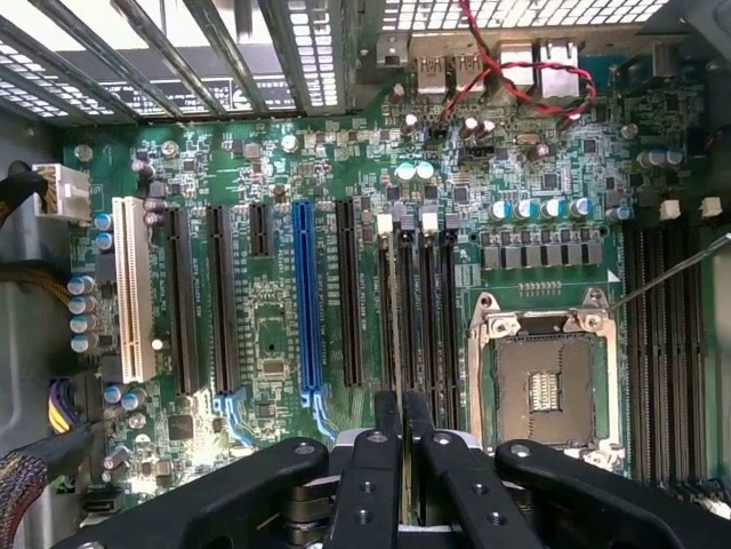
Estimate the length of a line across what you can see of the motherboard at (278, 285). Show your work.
True size ~ 27.3 cm
Opposite edges: (75, 298), (625, 264)
Size in pixels = sqrt((625 - 75)**2 + (298 - 264)**2) = 551 px
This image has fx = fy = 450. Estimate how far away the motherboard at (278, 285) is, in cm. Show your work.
Depth = focal length * true size / size in pixels = 450 * 27.3 / 551 = 22.3 cm
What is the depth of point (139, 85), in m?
0.18
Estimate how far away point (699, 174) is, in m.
0.23
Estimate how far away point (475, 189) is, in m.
0.23
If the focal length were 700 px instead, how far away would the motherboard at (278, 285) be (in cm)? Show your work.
Depth = focal length * true size / size in pixels = 700 * 27.3 / 551 = 34.7 cm
